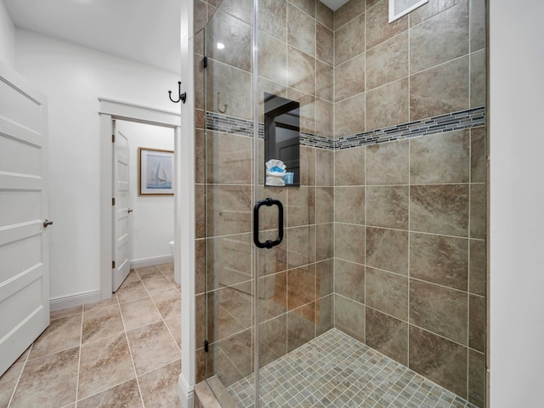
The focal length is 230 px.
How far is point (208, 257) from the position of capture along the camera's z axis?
1.27 meters

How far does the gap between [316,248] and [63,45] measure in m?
3.20

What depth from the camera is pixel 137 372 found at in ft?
4.97

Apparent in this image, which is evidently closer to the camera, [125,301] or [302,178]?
[302,178]

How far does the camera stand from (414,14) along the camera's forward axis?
140 centimetres

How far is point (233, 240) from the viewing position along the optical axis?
49.4 inches

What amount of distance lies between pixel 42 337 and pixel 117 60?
2.83 metres

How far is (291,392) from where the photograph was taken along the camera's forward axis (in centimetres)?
124

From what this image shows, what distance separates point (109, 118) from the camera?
2.56m

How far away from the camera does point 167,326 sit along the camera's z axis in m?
2.05

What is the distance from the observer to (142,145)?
370 centimetres

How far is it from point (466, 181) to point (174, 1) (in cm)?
254

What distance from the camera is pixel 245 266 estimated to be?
120cm

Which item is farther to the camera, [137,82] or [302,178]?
[137,82]

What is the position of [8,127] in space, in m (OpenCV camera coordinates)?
(-1.81, -0.53, 1.60)

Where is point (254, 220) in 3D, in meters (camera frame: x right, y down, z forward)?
(-0.08, 0.08, 1.10)

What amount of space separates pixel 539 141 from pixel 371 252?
5.13 ft

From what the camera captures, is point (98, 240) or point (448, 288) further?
point (98, 240)

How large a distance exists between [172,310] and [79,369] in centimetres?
83

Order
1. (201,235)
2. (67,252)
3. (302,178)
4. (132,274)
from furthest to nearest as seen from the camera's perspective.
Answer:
(132,274)
(67,252)
(302,178)
(201,235)

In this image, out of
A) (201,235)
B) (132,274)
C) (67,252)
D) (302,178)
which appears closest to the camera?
(201,235)

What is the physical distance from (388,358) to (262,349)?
0.92m

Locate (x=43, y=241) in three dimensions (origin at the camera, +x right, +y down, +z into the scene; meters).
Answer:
(-1.95, 0.32, 1.99)
